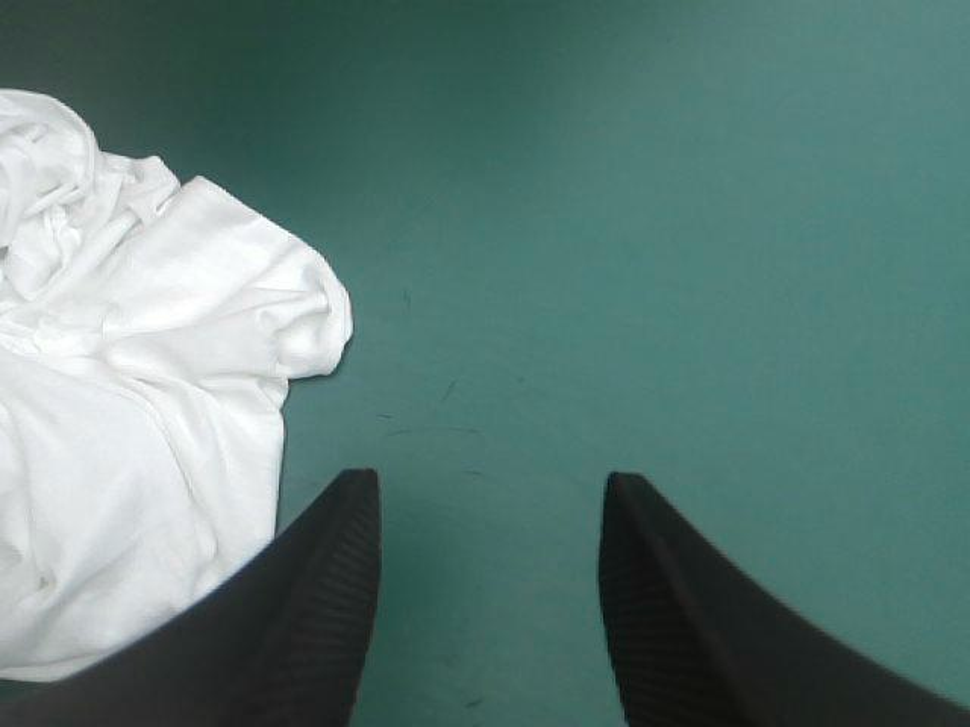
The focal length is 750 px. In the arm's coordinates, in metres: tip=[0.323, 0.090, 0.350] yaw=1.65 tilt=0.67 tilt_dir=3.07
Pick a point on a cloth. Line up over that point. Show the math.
Cloth: at (162, 311)
Where the gripper would land: (419, 544)
Offset right in the picture ≈ -0.134 m
Offset up in the picture ≈ 0.111 m
Picture right, in the arm's axes = (cos(yaw), sin(yaw)) = (cos(1.65), sin(1.65)) = (-0.079, 0.997)
Picture up, in the arm's axes = (-sin(yaw), cos(yaw)) = (-0.997, -0.079)
Move = offset right × picture right + offset up × picture up = -0.134 × (-0.079, 0.997) + 0.111 × (-0.997, -0.079) = (-0.100, -0.142) m
Target = tip + move = (0.323, 0.090) + (-0.100, -0.142) = (0.223, -0.052) m
Length of the move = √((-0.100)² + (-0.142)²) = 0.174 m
Already lined up (within 0.02 m)? 0.174 ≥ 0.02, so no
